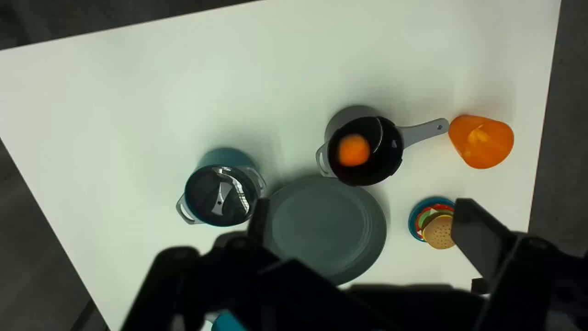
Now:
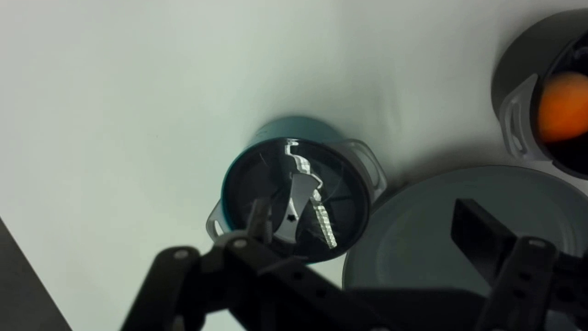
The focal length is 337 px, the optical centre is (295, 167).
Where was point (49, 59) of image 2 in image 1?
[81, 112]
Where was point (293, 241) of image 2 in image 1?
[221, 214]
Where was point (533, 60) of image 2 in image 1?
[331, 131]
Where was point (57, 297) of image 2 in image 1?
[70, 255]
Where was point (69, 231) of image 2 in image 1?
[83, 212]
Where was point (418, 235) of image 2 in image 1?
[296, 211]
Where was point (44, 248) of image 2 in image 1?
[65, 223]
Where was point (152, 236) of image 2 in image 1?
[139, 214]
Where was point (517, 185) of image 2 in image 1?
[340, 185]
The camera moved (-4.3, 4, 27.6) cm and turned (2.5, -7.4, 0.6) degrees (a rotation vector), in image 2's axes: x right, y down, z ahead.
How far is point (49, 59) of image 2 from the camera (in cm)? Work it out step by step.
Match in image 1: (81, 112)
Lens distortion: small
With the camera's turn undone = (81, 112) rotated by (-2.5, 7.4, -0.6) degrees = (138, 132)
Parallax in x = 138 - 49 = 89 px
Pixels from centre = 138 - 295 = -157 px
Depth = (focal length × move right - pixels from centre × move ahead) / parallax = (337 × (-4.3) - (-157) × 27.6) / 89 = (-1449.1 - (-4333.2)) / 89 = 2884.1 / 89 = 32.4 cm
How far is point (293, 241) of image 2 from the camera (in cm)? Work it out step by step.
Match in image 1: (221, 214)
Lens distortion: small
With the camera's turn undone = (221, 214) rotated by (-2.5, 7.4, -0.6) degrees = (266, 229)
Parallax in x = 266 - 293 = -27 px
Pixels from centre = 266 - 295 = -29 px
Depth = (focal length × move right - pixels from centre × move ahead) / parallax = (337 × (-4.3) - (-29) × 27.6) / (-27) = (-1449.1 - (-800.4)) / (-27) = -648.7 / (-27) = 24.0 cm
